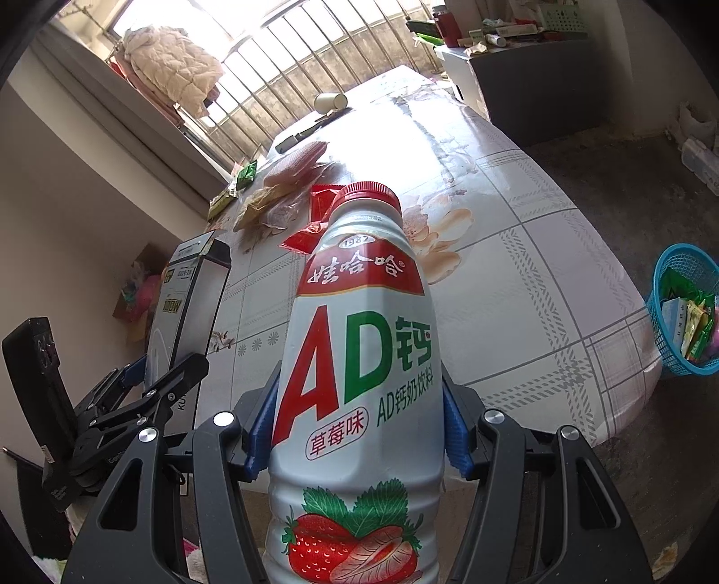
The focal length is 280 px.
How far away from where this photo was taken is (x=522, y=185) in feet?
0.617

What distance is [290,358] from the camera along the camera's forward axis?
89mm

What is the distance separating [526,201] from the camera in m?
0.179

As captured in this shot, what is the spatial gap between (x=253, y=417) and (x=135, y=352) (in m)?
1.641

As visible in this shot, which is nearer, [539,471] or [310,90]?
[539,471]

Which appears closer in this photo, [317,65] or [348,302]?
[348,302]

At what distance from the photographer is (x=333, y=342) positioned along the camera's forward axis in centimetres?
8.6

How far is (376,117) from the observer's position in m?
0.395

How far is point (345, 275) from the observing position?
3.84 inches

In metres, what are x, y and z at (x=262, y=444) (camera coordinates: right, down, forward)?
(-0.030, 0.046, 0.075)

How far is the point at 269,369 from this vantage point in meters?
0.240

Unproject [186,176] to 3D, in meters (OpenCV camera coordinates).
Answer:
(-0.847, -0.601, 1.089)

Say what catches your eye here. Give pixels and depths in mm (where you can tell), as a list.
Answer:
- red cap (369, 192): 135 mm
- white bottle (360, 360): 81 mm
- red wrapper (315, 220): 275 mm
- blue basket (674, 351)

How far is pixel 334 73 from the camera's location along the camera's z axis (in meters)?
1.564

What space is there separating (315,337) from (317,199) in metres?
0.230

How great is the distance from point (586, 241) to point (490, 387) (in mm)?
123

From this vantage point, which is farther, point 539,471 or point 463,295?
point 463,295

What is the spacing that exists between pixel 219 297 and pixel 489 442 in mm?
182
